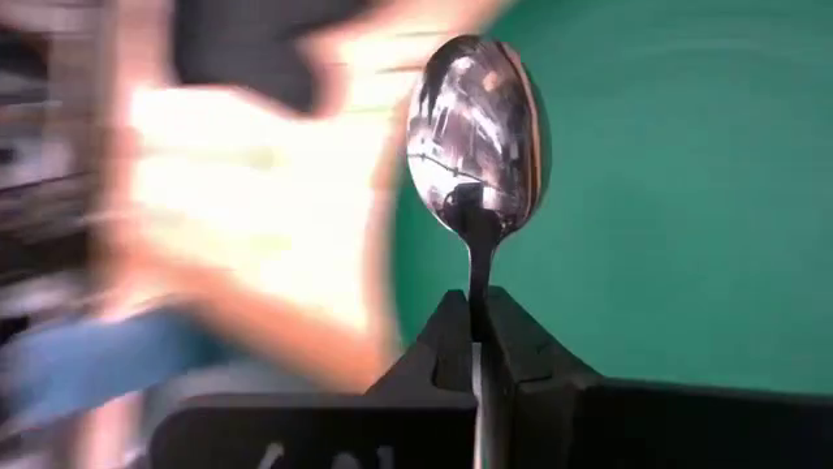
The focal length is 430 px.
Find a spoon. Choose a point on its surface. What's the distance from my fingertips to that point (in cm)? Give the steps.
Where the fingertips would meet: pixel (463, 311), depth ~ 10.9 cm
Spoon: pixel (478, 162), depth ~ 10.2 cm
Forward = object depth - fingertip depth = 10.2 - 10.9 = -0.7 cm
Right of the fingertips ~ 0.3 cm
Down from the fingertips ~ -3.7 cm
Distance = sqrt(forward**2 + right**2 + down**2) = sqrt((-0.7)**2 + 0.3**2 + (-3.7)**2) = 3.8 cm
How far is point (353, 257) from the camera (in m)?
0.282
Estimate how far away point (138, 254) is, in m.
0.483
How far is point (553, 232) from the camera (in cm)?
20.0
